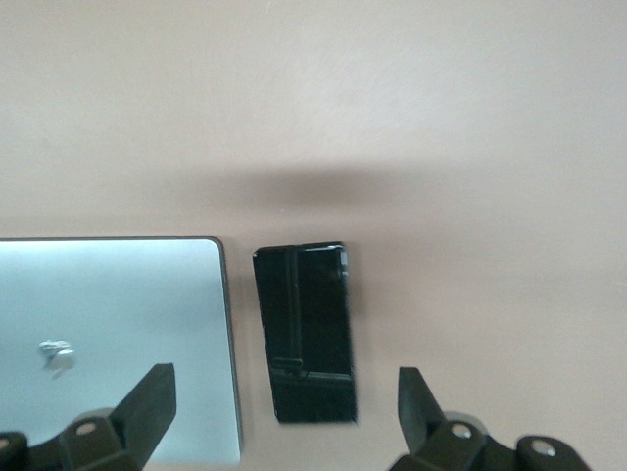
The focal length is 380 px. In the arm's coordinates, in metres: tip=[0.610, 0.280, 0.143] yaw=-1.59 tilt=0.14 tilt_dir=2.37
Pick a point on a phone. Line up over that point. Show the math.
Phone: at (303, 331)
Where the gripper would land: (316, 277)
Offset right in the picture ≈ -0.011 m
Offset up in the picture ≈ -0.046 m
Picture right, in the arm's axes = (cos(yaw), sin(yaw)) = (cos(-1.59), sin(-1.59)) = (-0.019, -1.000)
Picture up, in the arm's axes = (-sin(yaw), cos(yaw)) = (1.000, -0.019)
Move = offset right · picture right + offset up · picture up = -0.011 · (-0.019, -1.000) + (-0.046) · (1.000, -0.019) = (-0.046, 0.012) m
Goal = tip + move = (0.610, 0.280) + (-0.046, 0.012) = (0.564, 0.292) m
Distance to move = √((-0.046)² + 0.012²) = 0.048 m
Lined up already (within 0.02 m)? 0.048 ≥ 0.02, so no
